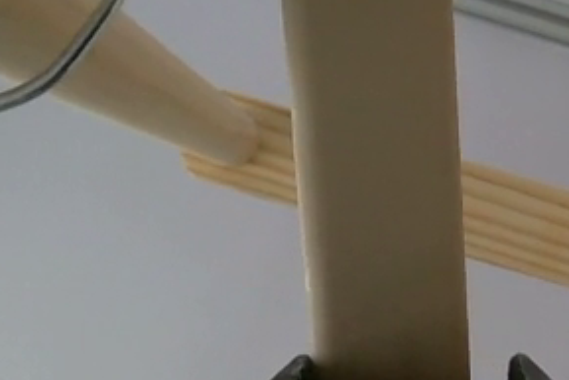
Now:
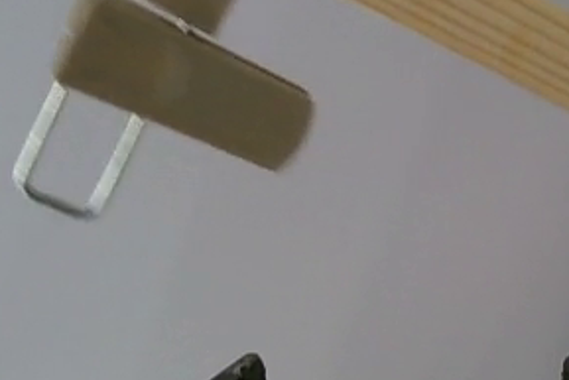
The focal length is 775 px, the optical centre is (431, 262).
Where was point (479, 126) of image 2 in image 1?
out of view
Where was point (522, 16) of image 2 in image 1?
out of view
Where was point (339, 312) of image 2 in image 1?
out of view
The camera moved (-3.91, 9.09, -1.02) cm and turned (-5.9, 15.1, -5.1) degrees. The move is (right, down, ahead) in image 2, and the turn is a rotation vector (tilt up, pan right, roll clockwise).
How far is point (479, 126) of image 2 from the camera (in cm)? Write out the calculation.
In image 1: out of view, so can't triangulate
Depth by eye ≈ 78.9 cm
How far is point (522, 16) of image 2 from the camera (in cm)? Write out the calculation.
In image 1: out of view, so can't triangulate
Depth by eye ≈ 42.2 cm
